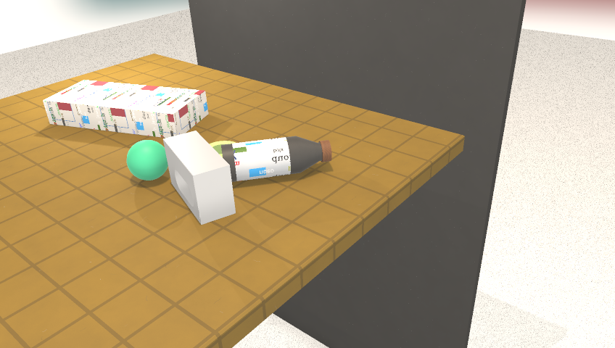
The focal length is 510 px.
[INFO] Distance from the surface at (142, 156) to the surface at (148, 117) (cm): 16 cm
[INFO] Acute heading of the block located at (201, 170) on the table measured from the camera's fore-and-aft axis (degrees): 29°
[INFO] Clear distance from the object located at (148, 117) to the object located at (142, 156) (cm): 9 cm
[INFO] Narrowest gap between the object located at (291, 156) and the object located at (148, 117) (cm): 14 cm
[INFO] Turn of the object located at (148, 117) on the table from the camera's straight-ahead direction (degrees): 71°
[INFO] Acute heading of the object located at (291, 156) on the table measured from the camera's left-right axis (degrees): 11°
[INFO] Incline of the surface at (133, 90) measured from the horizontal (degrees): 0°
